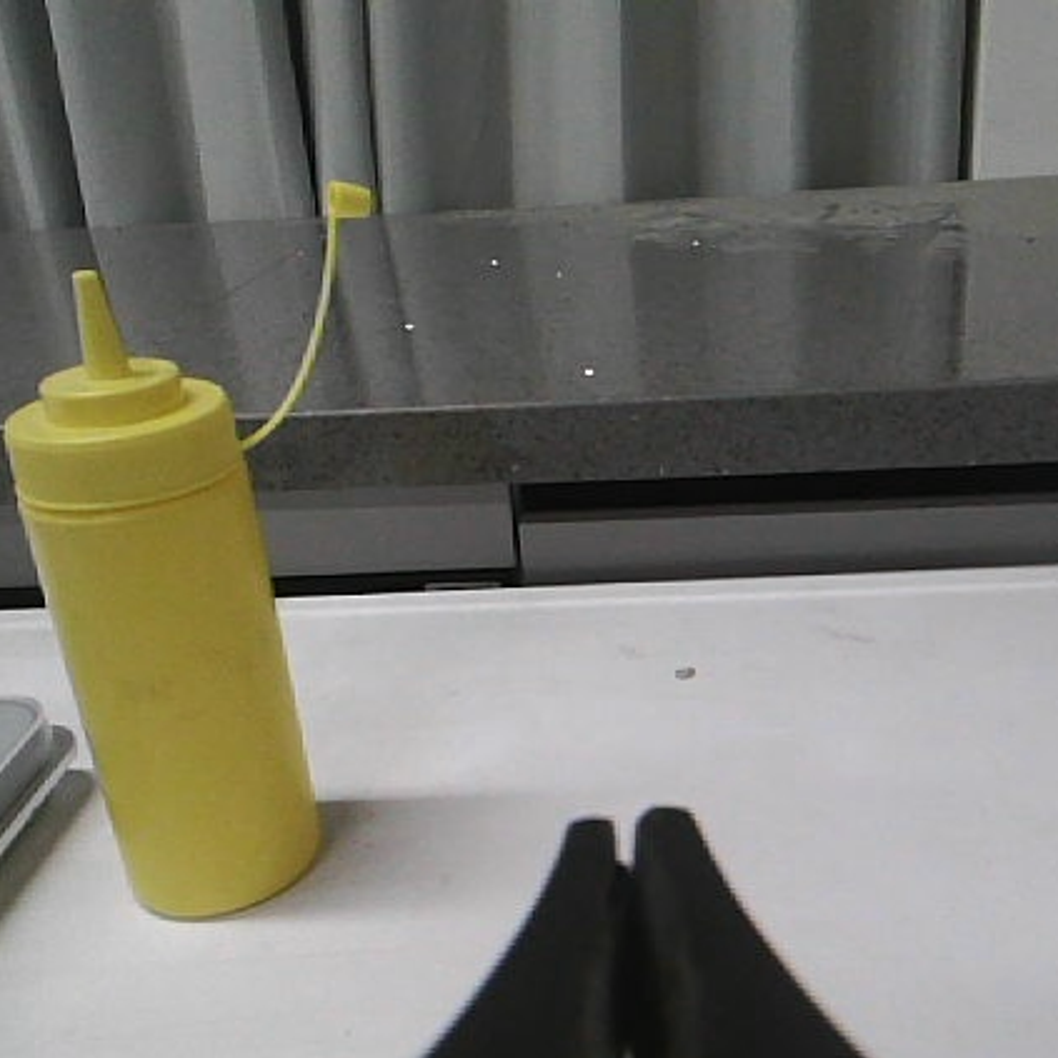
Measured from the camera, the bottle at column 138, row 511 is 33.8 cm away.
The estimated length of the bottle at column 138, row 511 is 20.0 cm.
